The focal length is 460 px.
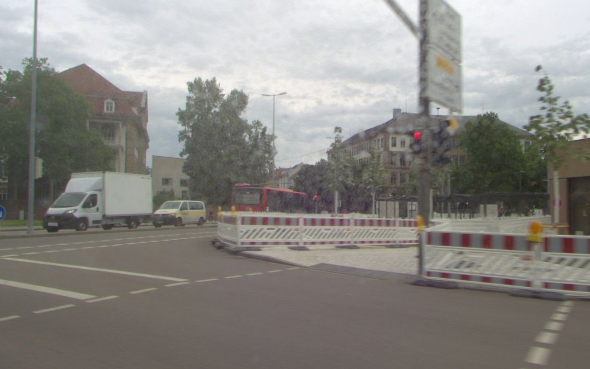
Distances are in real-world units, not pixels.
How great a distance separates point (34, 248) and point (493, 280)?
46.0 ft

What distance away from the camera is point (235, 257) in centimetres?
1410

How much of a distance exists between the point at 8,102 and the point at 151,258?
183 feet

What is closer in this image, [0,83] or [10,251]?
[10,251]

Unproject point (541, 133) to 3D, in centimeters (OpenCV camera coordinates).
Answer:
(750, -151, 1368)

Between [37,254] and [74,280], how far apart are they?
572 cm

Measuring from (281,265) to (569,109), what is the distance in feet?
32.6

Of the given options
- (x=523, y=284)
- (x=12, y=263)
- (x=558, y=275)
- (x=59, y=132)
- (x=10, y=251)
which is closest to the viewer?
(x=523, y=284)

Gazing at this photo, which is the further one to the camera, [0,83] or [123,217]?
[0,83]

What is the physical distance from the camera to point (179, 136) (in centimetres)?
8125

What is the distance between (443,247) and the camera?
350 inches

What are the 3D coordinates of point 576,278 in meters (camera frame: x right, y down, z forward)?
(5.90, 1.91, 9.34)

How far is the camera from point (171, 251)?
15410 millimetres

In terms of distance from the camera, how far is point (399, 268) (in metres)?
11.3

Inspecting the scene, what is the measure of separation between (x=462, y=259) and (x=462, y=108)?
4.41 m

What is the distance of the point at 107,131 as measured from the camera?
74.1 meters

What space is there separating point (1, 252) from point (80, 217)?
11048 mm

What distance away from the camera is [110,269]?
10.6 metres

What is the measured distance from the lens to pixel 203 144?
79082mm

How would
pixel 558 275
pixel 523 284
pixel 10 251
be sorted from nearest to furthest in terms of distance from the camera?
pixel 523 284
pixel 558 275
pixel 10 251

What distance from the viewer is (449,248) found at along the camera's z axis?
8818 millimetres

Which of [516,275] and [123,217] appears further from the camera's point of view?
[123,217]

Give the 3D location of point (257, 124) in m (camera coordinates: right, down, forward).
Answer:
(-6.03, -9.34, 76.06)
